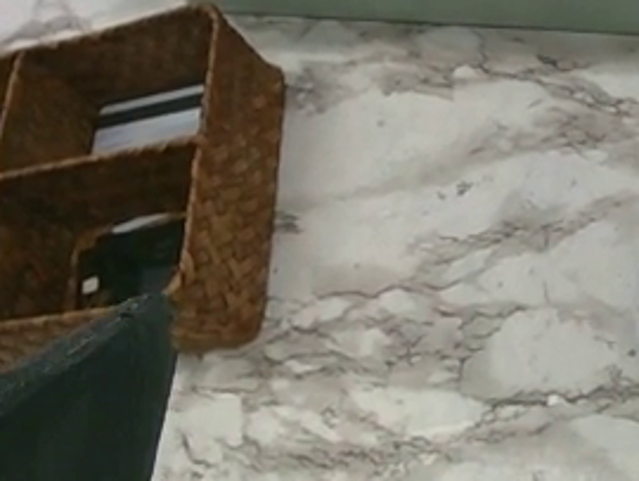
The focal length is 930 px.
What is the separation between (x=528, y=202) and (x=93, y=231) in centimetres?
29.5

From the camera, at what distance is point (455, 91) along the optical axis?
1.816ft

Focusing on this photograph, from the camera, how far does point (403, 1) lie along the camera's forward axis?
556 millimetres

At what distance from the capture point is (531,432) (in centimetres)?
45.5

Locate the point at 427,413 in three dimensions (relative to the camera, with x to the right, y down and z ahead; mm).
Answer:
(57, 90, 485)

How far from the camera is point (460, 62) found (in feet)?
1.836

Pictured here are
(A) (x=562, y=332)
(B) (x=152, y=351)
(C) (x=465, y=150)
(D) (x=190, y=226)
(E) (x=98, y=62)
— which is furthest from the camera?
(E) (x=98, y=62)

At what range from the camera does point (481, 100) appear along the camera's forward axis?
54.2 cm

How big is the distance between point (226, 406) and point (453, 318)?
14.1 centimetres

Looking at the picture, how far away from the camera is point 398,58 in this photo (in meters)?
0.583

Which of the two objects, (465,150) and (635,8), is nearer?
(635,8)

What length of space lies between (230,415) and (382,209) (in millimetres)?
144

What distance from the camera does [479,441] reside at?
466mm

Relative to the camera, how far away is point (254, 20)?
0.652 m

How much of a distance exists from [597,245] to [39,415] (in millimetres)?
403

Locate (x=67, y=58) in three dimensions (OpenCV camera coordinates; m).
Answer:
(-0.160, -0.119, 0.628)

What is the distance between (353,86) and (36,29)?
301mm

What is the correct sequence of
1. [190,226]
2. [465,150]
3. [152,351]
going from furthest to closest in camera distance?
[465,150]
[190,226]
[152,351]

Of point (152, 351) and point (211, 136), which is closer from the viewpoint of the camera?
point (152, 351)

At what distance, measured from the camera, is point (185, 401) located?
0.559m

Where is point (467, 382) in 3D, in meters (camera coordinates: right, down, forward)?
(0.077, 0.074, 0.481)

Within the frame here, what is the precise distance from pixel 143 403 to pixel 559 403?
34.7cm

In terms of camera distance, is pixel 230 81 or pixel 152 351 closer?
pixel 152 351
